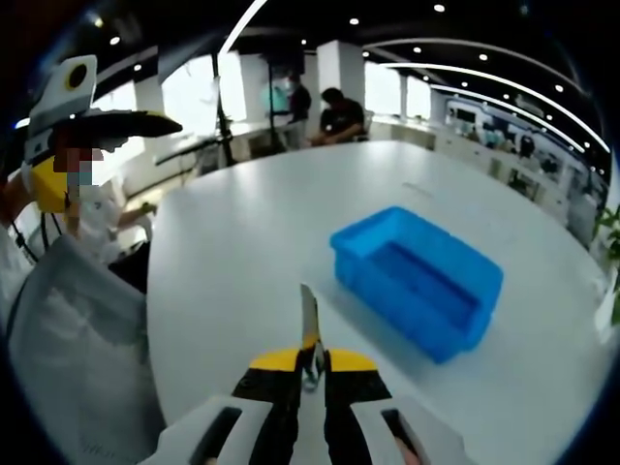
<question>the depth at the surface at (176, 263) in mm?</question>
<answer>258 millimeters</answer>
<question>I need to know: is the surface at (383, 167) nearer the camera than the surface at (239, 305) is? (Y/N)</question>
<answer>N</answer>
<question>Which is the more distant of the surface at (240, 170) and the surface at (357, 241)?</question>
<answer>the surface at (240, 170)</answer>
